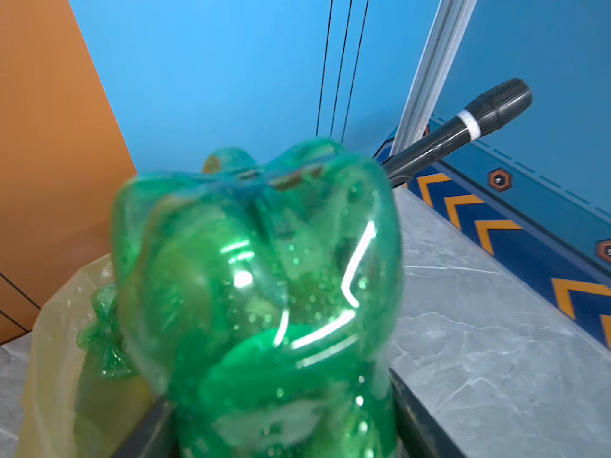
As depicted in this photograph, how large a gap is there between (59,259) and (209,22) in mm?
373

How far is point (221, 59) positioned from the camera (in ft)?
1.211

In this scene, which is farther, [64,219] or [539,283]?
[539,283]

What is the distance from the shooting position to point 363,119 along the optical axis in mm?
616

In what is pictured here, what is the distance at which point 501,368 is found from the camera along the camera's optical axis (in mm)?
469

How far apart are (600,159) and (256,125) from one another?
536mm

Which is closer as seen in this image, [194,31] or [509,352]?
[194,31]

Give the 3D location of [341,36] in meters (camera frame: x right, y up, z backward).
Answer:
(0.056, 0.288, -0.456)

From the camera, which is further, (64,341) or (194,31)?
(194,31)

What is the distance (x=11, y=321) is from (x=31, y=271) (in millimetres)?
101

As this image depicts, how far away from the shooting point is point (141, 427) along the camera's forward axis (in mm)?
66

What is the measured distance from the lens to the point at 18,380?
390 mm

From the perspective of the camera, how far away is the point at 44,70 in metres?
0.271

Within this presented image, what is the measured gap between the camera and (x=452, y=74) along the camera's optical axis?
596mm

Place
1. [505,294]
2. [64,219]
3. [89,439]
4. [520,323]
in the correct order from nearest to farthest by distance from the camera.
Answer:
[89,439] → [64,219] → [520,323] → [505,294]

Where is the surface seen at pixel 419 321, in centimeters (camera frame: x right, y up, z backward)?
(19.2, -14.5, -50.7)

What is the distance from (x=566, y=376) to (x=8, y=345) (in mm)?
850

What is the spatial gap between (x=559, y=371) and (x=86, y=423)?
0.615 meters

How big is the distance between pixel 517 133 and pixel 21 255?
0.813 meters

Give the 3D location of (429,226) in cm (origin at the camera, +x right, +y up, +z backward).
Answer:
(26.9, 0.6, -65.0)

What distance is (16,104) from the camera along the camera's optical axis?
0.901 ft

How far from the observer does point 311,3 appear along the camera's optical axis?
0.394m

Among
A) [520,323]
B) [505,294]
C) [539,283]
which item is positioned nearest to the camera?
[520,323]
